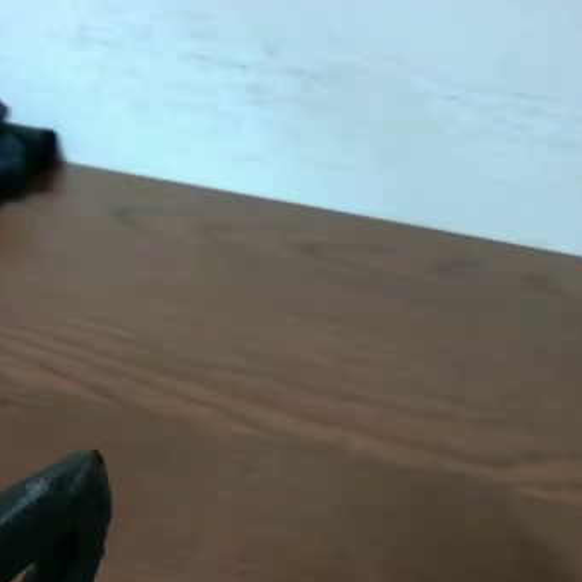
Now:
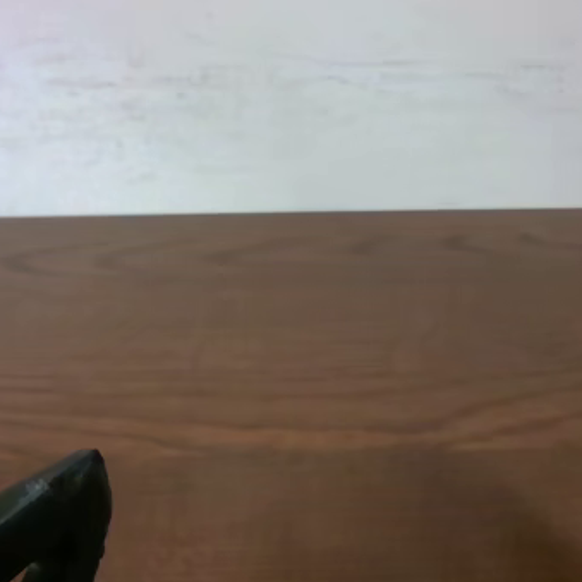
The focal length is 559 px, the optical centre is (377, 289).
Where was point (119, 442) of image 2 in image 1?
[195, 408]
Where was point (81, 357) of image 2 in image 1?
[171, 319]
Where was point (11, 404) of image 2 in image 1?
[103, 349]
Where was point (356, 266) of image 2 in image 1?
[440, 286]
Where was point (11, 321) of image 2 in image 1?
[112, 271]
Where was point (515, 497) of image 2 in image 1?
[575, 555]
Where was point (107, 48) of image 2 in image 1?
[248, 33]
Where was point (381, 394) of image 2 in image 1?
[452, 419]
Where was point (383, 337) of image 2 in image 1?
[460, 362]
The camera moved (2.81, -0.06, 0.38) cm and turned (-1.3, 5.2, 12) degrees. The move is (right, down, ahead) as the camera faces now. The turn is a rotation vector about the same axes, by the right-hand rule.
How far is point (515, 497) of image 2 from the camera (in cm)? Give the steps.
Same point in image 1: (575, 555)
Lens distortion: small
Corrected for the turn = (575, 555) rotated by (1.3, -5.2, -12) degrees = (565, 492)
Shift in x = 565 − 515 = 50 px
Pixels from centre = 565 − 377 = 188 px
Depth = (focal length × move right − pixels from centre × move ahead) / shift = (559 × 2.81 − 188 × 0.38) / 50 = (1570.79 − 71.44) / 50 = 1499.35 / 50 = 30.0 cm
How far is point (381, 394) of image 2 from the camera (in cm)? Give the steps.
Same point in image 1: (452, 419)
Lens distortion: small
Corrected for the turn = (452, 419) rotated by (1.3, -5.2, -12) degrees = (425, 392)
Shift in x = 425 − 381 = 44 px
Pixels from centre = 425 − 377 = 48 px
Depth = (focal length × move right − pixels from centre × move ahead) / shift = (559 × 2.81 − 48 × 0.38) / 44 = (1570.79 − 18.24) / 44 = 1552.55 / 44 = 35.3 cm
